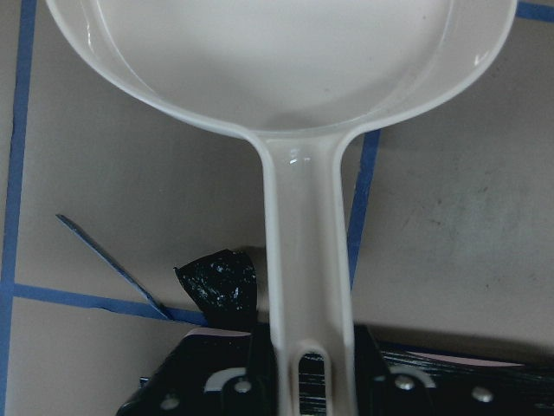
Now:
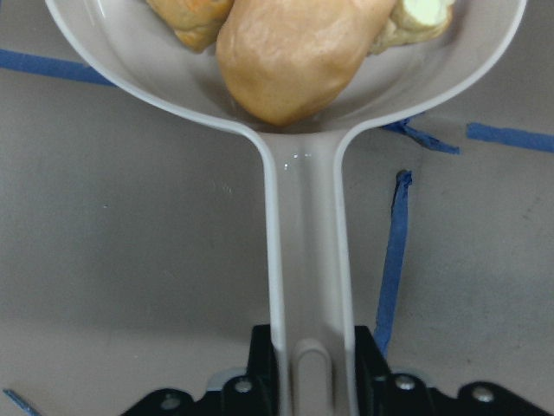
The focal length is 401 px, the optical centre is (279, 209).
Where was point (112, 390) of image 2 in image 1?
[142, 217]
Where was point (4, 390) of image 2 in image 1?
[56, 215]
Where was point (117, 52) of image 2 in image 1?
out of view
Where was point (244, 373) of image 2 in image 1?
on the gripper
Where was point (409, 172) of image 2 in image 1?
hidden
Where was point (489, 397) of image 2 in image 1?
on the gripper
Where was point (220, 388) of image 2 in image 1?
on the gripper
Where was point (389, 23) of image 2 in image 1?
out of view
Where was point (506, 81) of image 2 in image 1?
out of view
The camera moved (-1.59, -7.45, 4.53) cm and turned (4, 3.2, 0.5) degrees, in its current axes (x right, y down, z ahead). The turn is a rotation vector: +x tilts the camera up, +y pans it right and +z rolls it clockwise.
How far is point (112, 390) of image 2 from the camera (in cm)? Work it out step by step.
Match in image 1: (142, 217)
Lens distortion: small
Without the rotation = (142, 217) rotated by (-4, -3.2, -0.5) degrees = (116, 247)
Shift in y = 247 − 390 = -143 px
Pixels from centre = 247 − 209 = 38 px
Depth = (focal length × move down − pixels from centre × move ahead) / shift = (401 × (-7.45) − 38 × 4.53) / (-143) = (-2987.45 − 172.14) / (-143) = -3159.59 / (-143) = 22.1 cm
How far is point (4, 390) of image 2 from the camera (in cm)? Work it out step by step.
Match in image 1: (56, 215)
Lens distortion: small
Without the rotation = (56, 215) rotated by (-4, -3.2, -0.5) degrees = (25, 246)
Shift in y = 246 − 390 = -144 px
Pixels from centre = 246 − 209 = 37 px
Depth = (focal length × move down − pixels from centre × move ahead) / shift = (401 × (-7.45) − 37 × 4.53) / (-144) = (-2987.45 − 167.61) / (-144) = -3155.06 / (-144) = 21.9 cm
